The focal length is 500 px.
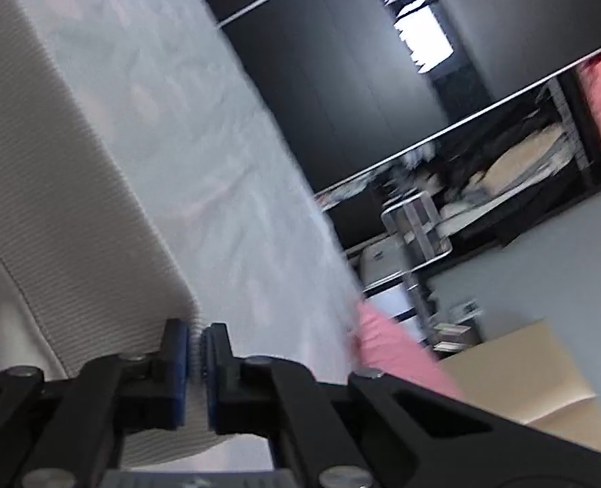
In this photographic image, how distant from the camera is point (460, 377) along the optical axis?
1502 mm

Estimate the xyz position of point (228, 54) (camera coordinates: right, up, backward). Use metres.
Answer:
(-0.176, 0.493, -1.243)

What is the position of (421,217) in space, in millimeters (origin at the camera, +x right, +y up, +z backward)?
(609, 125, -2481)

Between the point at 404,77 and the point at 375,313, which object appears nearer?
the point at 375,313

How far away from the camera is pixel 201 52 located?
999 millimetres

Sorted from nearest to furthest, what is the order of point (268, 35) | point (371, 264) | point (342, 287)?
point (342, 287)
point (371, 264)
point (268, 35)

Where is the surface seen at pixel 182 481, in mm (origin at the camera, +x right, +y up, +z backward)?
(-14, -30, -57)

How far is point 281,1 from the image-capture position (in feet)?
6.928

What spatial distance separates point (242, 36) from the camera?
7.129ft

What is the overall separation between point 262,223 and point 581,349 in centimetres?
120.6

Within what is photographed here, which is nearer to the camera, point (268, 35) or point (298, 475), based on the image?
point (298, 475)

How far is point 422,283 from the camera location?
79.53 inches

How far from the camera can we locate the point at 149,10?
32.09 inches

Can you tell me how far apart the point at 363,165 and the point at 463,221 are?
1.879ft

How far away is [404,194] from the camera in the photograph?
2.523 meters

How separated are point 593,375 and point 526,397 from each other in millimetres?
268

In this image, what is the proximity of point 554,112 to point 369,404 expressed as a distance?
268.3 centimetres

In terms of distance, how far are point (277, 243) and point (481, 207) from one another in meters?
1.716

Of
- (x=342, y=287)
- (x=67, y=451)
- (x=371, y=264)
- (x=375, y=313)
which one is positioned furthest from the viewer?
(x=371, y=264)

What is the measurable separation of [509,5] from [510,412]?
1744 millimetres

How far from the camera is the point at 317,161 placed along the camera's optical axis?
2.337 m

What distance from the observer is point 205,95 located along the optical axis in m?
0.899

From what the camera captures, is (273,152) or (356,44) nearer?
(273,152)
